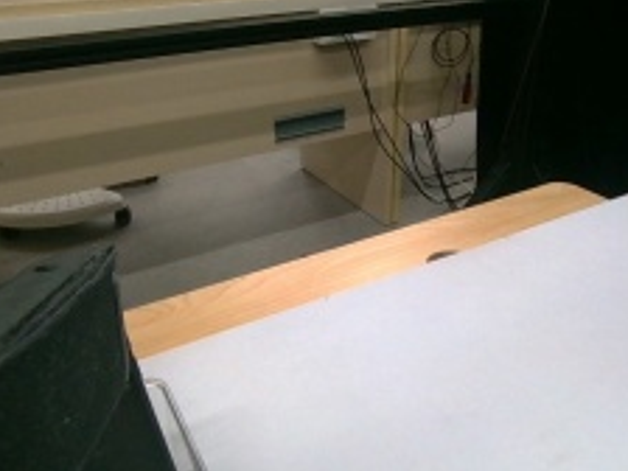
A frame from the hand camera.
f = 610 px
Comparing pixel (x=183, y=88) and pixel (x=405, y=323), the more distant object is pixel (x=183, y=88).
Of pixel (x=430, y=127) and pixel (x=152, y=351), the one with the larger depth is pixel (x=430, y=127).
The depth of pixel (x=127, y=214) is 2.0 m.
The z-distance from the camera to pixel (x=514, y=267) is 0.5 m.
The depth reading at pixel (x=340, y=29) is 1.2 m.
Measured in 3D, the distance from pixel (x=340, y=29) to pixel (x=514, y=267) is 0.8 m.
